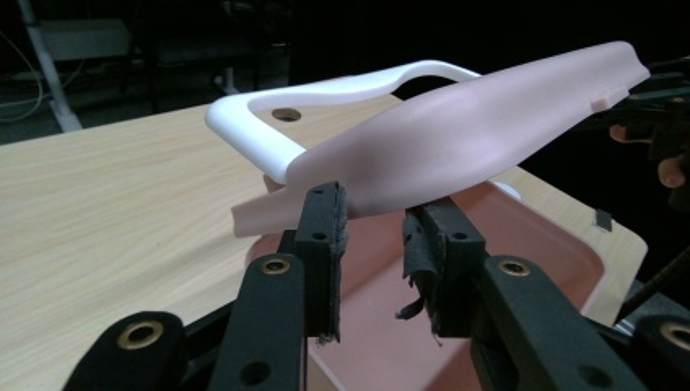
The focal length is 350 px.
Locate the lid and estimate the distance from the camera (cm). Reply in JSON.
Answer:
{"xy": [490, 132], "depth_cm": 9.5}

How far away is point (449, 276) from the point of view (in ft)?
0.253

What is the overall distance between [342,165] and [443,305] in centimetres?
5.1

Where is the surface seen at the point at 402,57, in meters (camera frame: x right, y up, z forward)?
(0.220, 0.525, 1.343)

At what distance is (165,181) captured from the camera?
0.420 m

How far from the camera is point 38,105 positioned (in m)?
1.496

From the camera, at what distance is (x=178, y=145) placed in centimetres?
47.8

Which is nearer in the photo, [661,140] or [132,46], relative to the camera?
[661,140]

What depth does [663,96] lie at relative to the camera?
23.0cm

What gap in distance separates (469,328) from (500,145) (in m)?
0.048

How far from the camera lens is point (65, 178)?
396mm

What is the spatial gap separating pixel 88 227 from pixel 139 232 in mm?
48

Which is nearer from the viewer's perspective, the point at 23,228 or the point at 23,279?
the point at 23,279

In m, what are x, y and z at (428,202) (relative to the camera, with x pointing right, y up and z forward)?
(0.023, -0.002, 0.096)

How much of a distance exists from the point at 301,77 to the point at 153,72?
667mm

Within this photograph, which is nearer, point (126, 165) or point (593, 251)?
point (593, 251)

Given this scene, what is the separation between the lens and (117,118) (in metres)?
1.561

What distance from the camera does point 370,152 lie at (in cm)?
9.8
